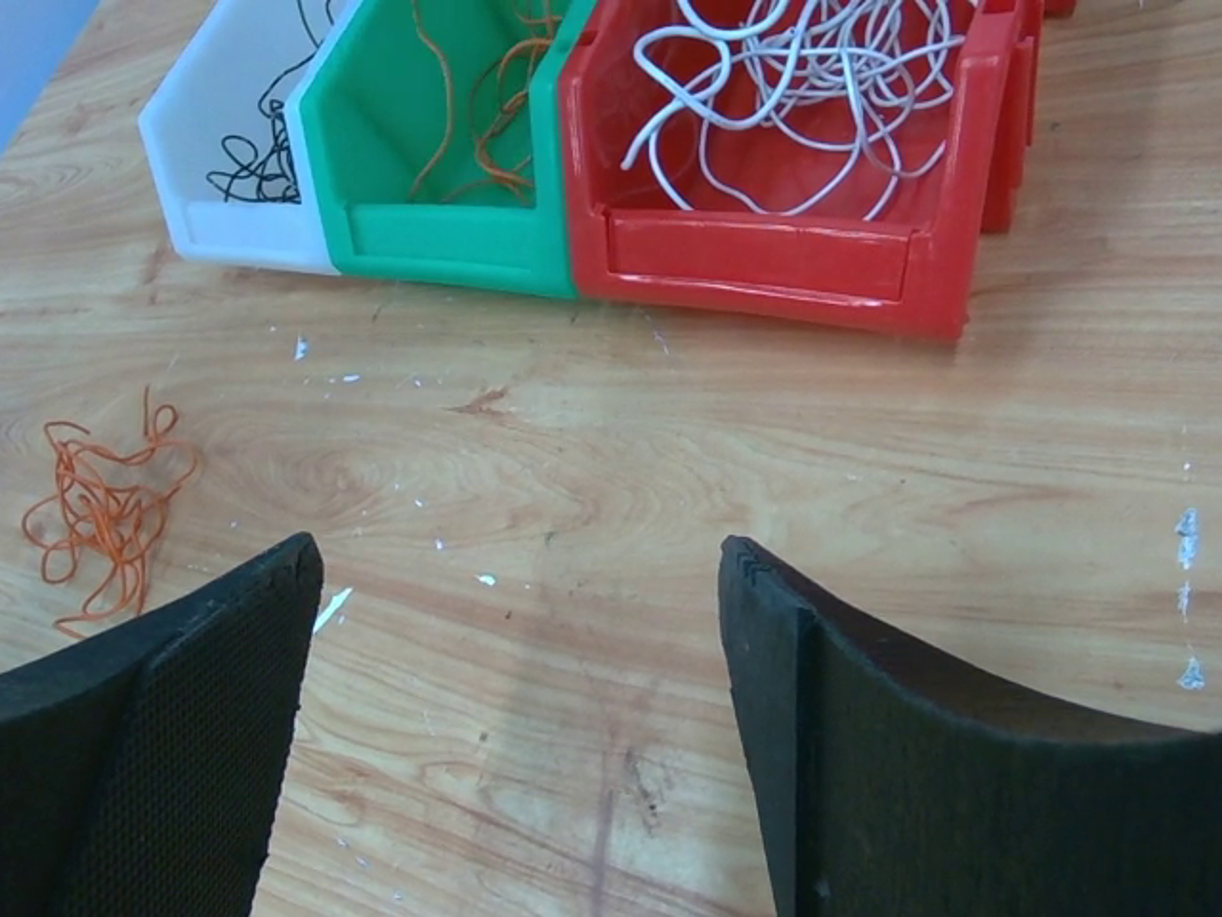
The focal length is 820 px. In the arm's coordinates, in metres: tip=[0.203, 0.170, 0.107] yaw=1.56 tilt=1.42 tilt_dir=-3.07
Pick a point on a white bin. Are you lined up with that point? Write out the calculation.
White bin: pixel (249, 42)
Where the gripper would land if lowered vertically: (695, 690)
Error right in the picture ≈ -0.180 m
Error up in the picture ≈ 0.322 m
Picture right, in the arm's axes = (cos(yaw), sin(yaw)) = (cos(1.56), sin(1.56)) = (0.011, 1.000)
Picture up, in the arm's axes = (-sin(yaw), cos(yaw)) = (-1.000, 0.011)
Move = error right · picture right + error up · picture up = -0.180 · (0.011, 1.000) + 0.322 · (-1.000, 0.011) = (-0.324, -0.176) m
Goal = tip + move = (0.203, 0.170) + (-0.324, -0.176) = (-0.121, -0.006) m
Distance to move = √((-0.324)² + (-0.176)²) = 0.369 m
Lined up (within 0.02 m)? 0.369 ≥ 0.02, so no
